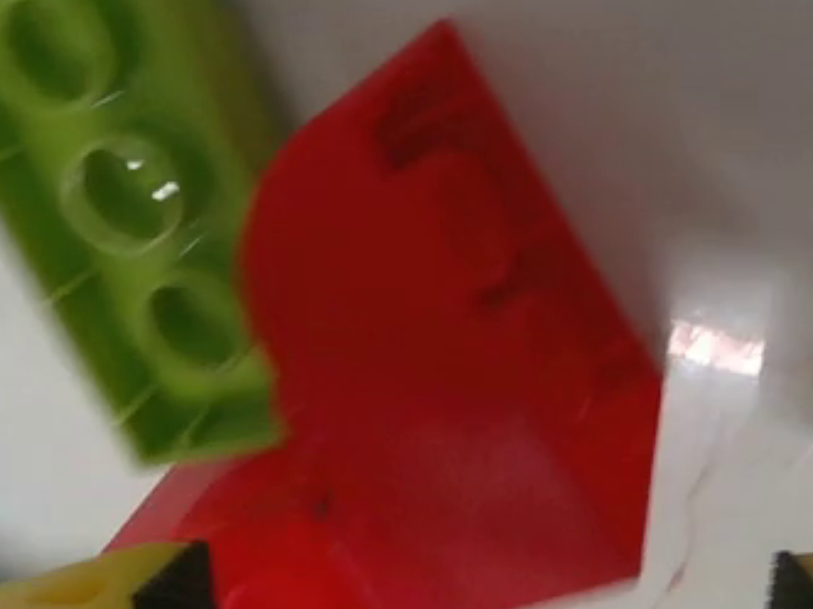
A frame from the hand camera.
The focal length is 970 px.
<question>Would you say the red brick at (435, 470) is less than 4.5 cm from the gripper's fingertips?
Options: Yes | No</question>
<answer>Yes</answer>
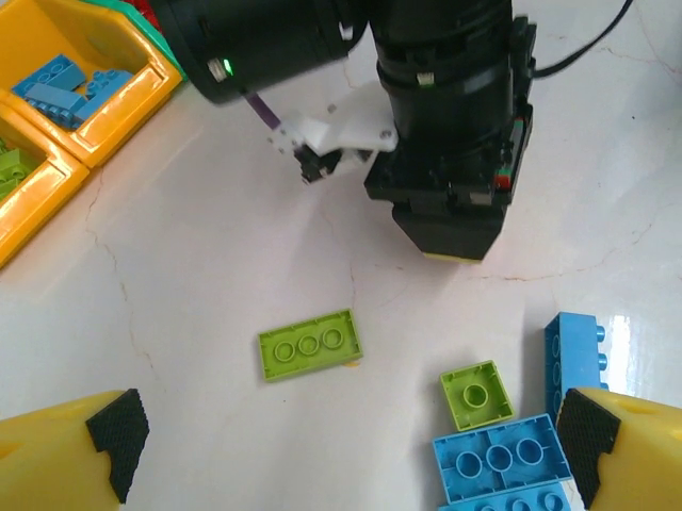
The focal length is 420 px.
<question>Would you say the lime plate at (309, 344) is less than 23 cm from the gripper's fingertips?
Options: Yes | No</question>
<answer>Yes</answer>
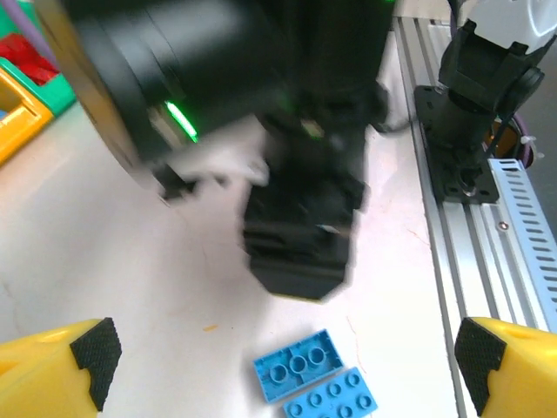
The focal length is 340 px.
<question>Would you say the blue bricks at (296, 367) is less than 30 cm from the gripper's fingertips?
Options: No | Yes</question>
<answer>Yes</answer>
